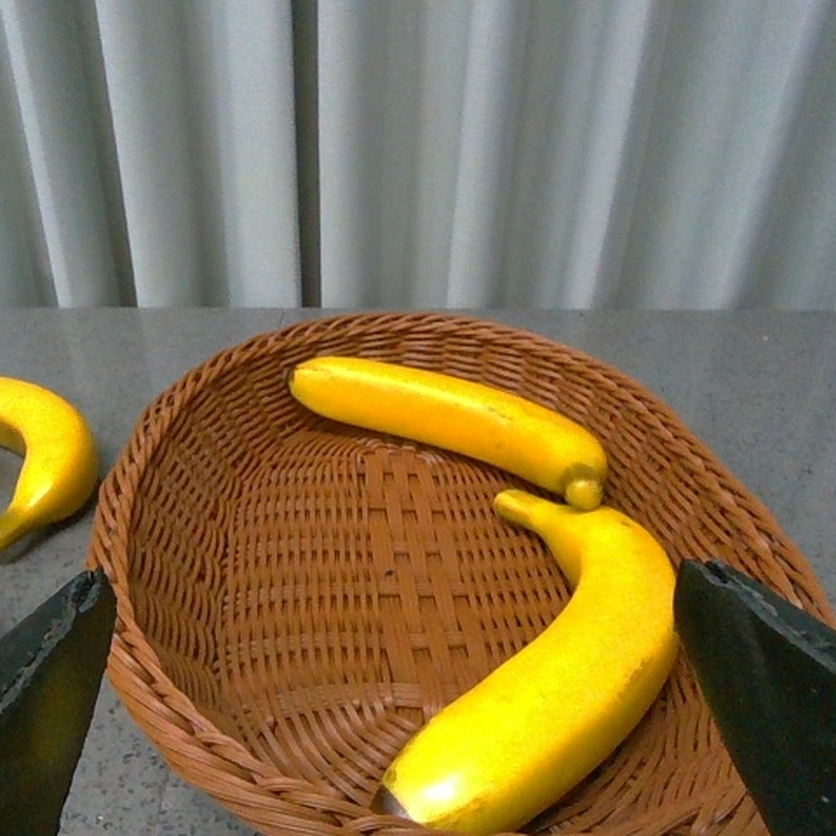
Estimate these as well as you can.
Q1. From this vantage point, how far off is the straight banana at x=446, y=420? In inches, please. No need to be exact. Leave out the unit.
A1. 15

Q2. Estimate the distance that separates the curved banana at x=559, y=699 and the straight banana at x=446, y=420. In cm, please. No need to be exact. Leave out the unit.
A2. 19

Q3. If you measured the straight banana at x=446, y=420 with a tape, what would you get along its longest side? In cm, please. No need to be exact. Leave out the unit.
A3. 18

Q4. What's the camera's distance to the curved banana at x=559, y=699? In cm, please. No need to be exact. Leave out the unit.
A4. 22

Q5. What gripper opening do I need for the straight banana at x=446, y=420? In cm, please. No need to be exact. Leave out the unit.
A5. 4

